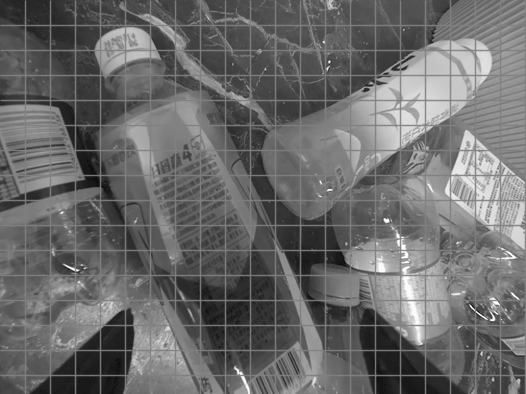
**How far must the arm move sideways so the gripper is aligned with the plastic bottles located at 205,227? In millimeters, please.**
From here, 16 mm to the left.

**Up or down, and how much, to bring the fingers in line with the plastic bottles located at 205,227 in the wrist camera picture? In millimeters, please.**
A correction of 21 mm up.

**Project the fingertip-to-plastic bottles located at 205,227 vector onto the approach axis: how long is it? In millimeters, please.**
28 mm from the fingertips.

